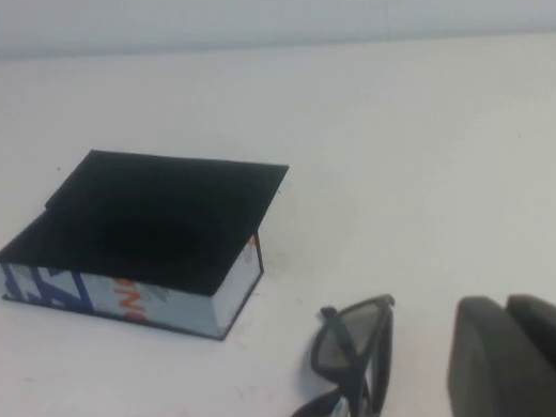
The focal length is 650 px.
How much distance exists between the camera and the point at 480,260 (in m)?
0.43

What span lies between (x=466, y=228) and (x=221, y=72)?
1.237 ft

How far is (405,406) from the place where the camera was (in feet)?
1.11

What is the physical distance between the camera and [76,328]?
1.385 feet

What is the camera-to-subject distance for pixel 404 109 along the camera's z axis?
1.990 feet

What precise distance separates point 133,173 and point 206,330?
154 mm

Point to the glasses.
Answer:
[345,349]

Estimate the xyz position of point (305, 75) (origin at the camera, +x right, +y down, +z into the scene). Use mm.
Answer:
(29, -142, 697)

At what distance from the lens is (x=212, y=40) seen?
0.76 metres

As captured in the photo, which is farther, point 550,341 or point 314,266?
point 314,266

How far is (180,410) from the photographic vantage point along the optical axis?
355 millimetres

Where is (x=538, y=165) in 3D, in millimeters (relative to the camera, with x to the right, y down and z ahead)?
(199, -33, 507)

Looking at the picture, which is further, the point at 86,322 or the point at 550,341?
the point at 86,322

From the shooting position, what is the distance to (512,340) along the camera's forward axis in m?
0.10

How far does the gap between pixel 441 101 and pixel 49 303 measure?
0.39 meters

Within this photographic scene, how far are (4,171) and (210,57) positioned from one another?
28.3 centimetres

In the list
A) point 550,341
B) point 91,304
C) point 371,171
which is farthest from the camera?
point 371,171

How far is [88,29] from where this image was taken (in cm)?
78.4
